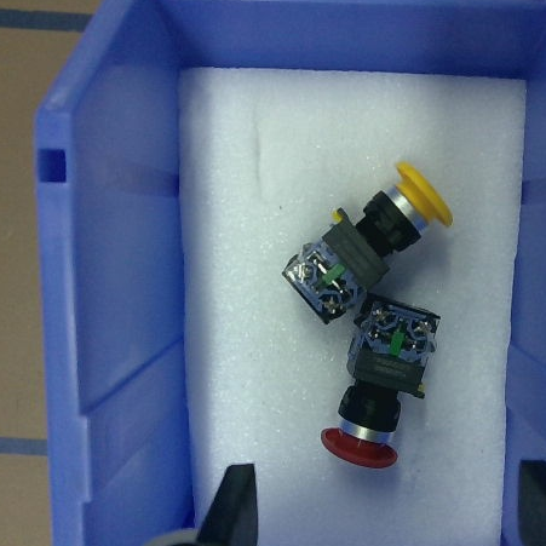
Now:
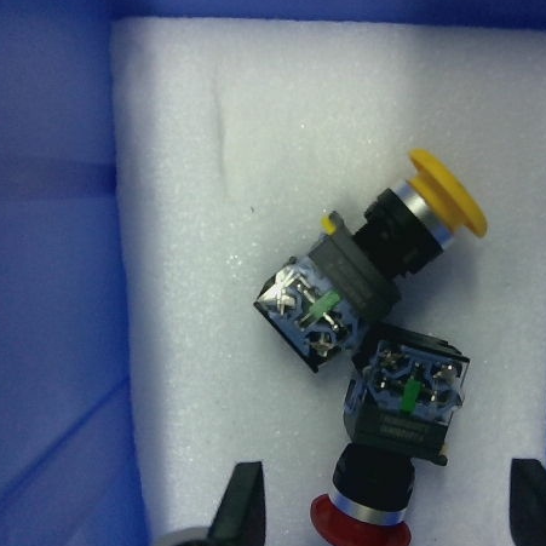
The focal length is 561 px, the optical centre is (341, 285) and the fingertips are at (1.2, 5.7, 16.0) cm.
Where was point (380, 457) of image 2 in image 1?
[375, 390]
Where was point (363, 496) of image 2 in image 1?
[362, 420]
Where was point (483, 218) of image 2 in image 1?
[449, 212]
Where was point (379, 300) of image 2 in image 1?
[373, 271]
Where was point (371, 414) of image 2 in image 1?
[367, 356]
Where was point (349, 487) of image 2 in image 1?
[351, 414]
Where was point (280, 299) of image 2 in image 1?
[300, 270]
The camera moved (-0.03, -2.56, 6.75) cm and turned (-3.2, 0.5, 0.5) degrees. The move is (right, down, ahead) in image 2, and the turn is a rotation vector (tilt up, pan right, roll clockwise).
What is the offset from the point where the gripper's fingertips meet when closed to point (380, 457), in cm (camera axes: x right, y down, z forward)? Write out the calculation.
In image 1: (375, 390)
Lens distortion: small
With the camera's turn undone = (375, 390) rotated by (3.2, -0.5, -0.5) degrees = (371, 358)
Disparity in y = 358 − 457 = -99 px
Pixels from centre = 358 − 285 = 73 px
Depth = (focal length × move down − pixels from centre × move ahead) / disparity = (561 × (-2.56) − 73 × 6.75) / (-99) = (-1436.16 − 492.75) / (-99) = -1928.91 / (-99) = 19.5 cm
Right of the camera = (x − centre x) × depth / focal length = (380 − 341) × 19.5 / 561 = 1.4 cm
Down from the camera = (y − centre y) × depth / focal length = (457 − 285) × 19.5 / 561 = 6.0 cm
Offset = (right, down, depth) − fingertips = (1.4, 6.0, 19.5) − (1.2, 5.7, 16.0) = (0.2, 0.3, 3.5) cm
Would closing now pinch that exact spot? no
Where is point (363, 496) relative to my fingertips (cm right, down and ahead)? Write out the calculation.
In image 1: (362, 420)
Lens distortion: small
With the camera's turn undone = (362, 420) rotated by (3.2, -0.5, -0.5) degrees = (358, 387)
Disparity in y = 387 − 496 = -109 px
Pixels from centre = 387 − 285 = 102 px
Depth = (focal length × move down − pixels from centre × move ahead) / disparity = (561 × (-2.56) − 102 × 6.75) / (-109) = (-1436.16 − 688.5) / (-109) = -2124.66 / (-109) = 19.5 cm
Right of the camera = (x − centre x) × depth / focal length = (363 − 341) × 19.5 / 561 = 0.8 cm
Down from the camera = (y − centre y) × depth / focal length = (496 − 285) × 19.5 / 561 = 7.3 cm
Offset = (right, down, depth) − fingertips = (0.8, 7.3, 19.5) − (1.2, 5.7, 16.0) = (-0.4, 1.6, 3.5) cm
Would closing now pinch that exact spot? no
